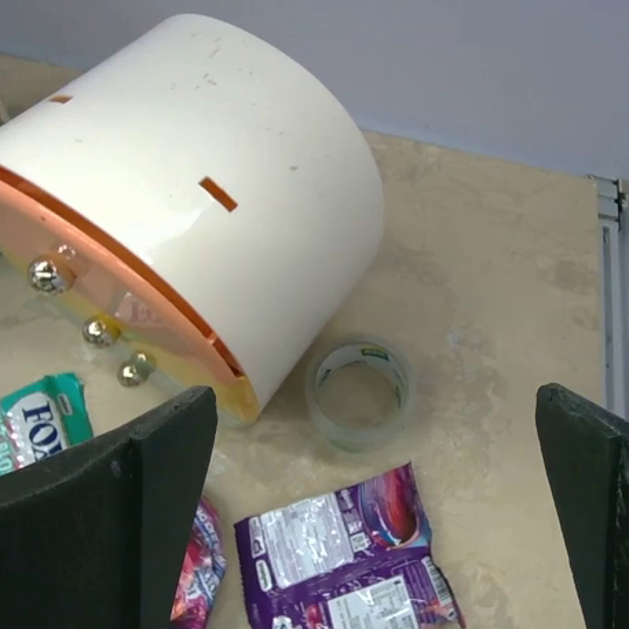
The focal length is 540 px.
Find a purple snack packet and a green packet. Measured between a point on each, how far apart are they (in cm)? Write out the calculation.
Purple snack packet: at (344, 581), depth ~ 40.8 cm
Green packet: at (37, 420), depth ~ 43.1 cm
Difference in the image plane ~ 27.6 cm
Depth difference = 43.1 - 40.8 = 2.3 cm
Total distance = sqrt(difference in the image plane**2 + depth difference**2) = sqrt(27.6**2 + 2.3**2) = 27.7 cm
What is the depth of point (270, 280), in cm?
30.9
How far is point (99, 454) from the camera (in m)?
0.094
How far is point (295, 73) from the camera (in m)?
0.331
